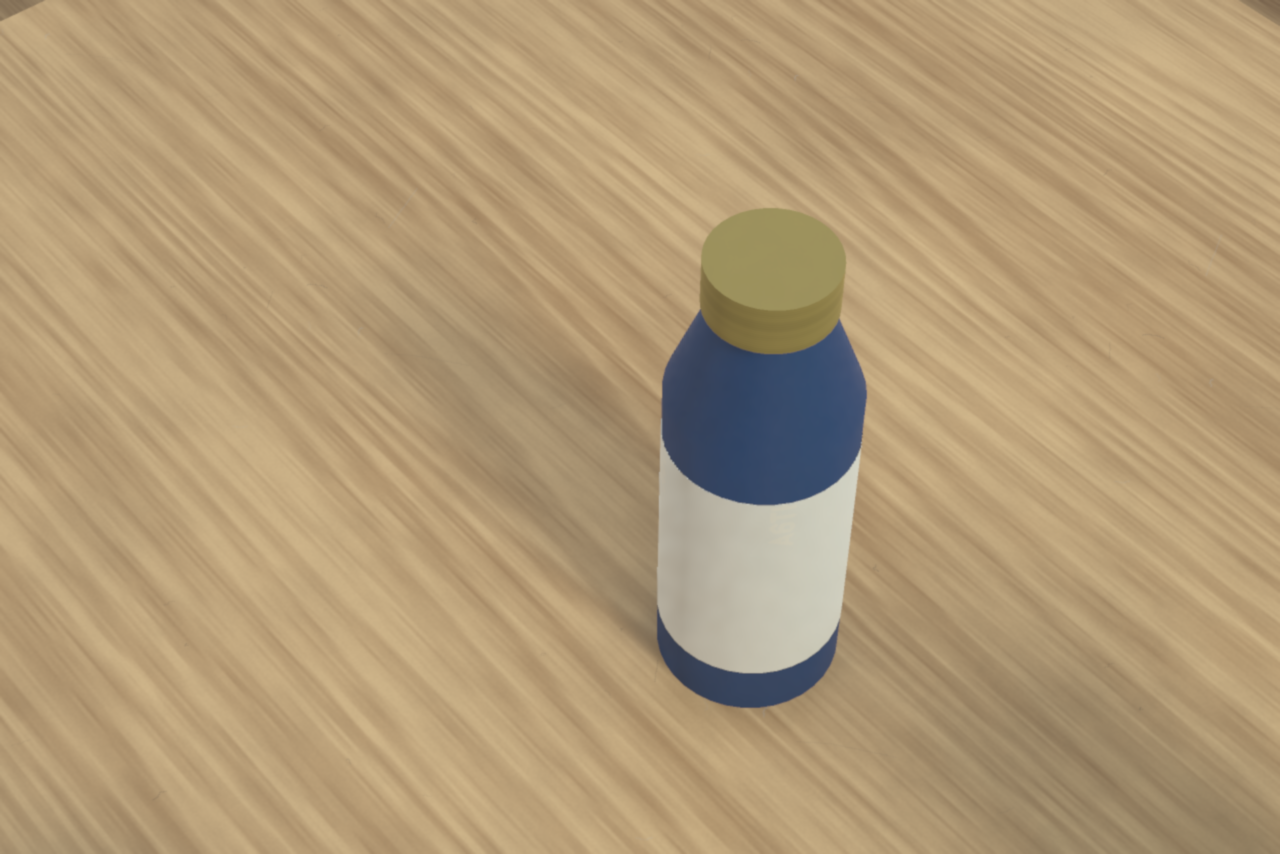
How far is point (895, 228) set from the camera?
0.672m

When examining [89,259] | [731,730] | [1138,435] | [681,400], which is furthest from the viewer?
[89,259]

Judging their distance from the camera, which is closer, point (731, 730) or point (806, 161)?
point (731, 730)

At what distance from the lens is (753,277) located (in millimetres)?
474

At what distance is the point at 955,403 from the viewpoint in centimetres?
62.8

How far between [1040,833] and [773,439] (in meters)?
0.124

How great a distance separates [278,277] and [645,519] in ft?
0.446

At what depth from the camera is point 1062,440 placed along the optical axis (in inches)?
24.38

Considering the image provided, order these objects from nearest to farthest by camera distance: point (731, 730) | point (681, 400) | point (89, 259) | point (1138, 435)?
point (681, 400), point (731, 730), point (1138, 435), point (89, 259)

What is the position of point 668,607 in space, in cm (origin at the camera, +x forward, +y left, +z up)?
(55.1, -0.7, -4.3)

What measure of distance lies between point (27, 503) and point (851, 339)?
0.227 metres

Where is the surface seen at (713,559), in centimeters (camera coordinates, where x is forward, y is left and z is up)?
(52.2, -1.7, -3.0)

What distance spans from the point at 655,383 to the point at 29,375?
171 millimetres

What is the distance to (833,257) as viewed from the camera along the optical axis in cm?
47.8

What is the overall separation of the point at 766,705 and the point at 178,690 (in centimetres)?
14.4

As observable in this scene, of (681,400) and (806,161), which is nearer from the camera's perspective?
(681,400)

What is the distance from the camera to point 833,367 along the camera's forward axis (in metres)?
0.489

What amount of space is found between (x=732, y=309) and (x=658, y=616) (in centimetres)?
11.9

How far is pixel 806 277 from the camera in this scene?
47.4cm

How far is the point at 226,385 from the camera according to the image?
0.630 m

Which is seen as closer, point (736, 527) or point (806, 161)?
point (736, 527)

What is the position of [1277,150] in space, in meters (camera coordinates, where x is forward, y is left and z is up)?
(0.695, -0.192, 0.083)

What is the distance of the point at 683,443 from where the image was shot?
1.643ft
